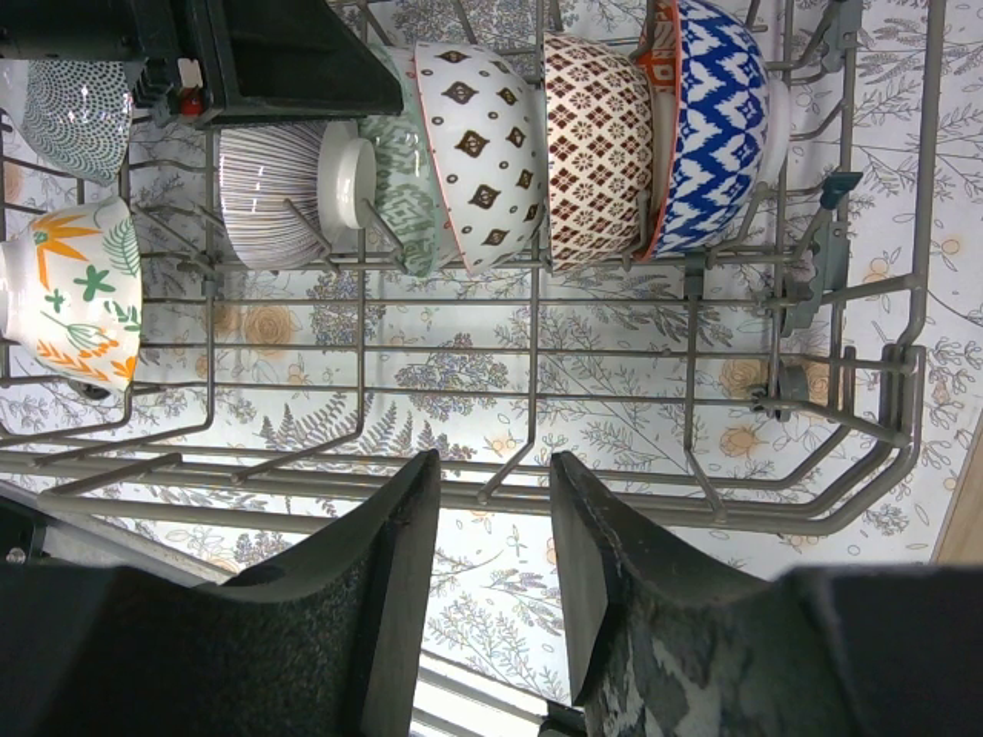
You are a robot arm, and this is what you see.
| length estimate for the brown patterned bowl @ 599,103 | 3.6 inches |
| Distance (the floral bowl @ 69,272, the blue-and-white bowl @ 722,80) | 13.1 inches |
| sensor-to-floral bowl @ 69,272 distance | 12.5 inches |
